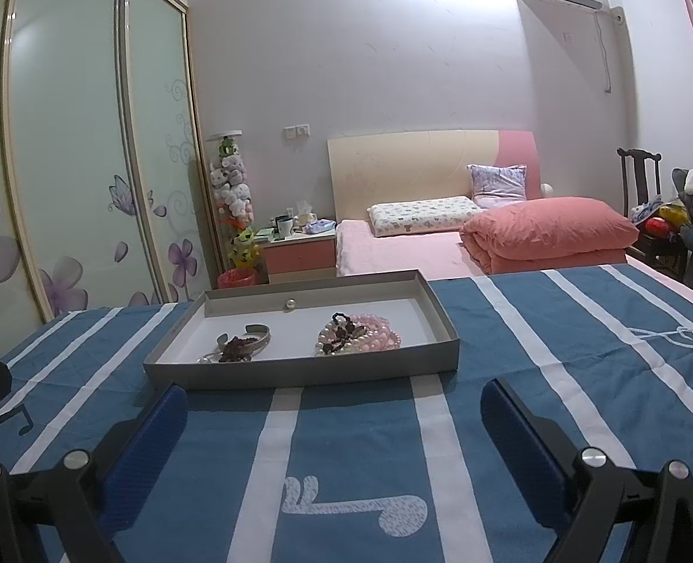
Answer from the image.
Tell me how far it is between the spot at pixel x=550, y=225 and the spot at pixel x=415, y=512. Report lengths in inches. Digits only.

50.0

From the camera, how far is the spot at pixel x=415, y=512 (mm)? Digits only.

189

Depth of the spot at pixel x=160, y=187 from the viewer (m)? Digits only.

1.680

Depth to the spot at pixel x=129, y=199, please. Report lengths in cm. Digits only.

141.8

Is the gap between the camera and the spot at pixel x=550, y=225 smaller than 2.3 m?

yes

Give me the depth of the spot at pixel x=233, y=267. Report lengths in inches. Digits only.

91.8

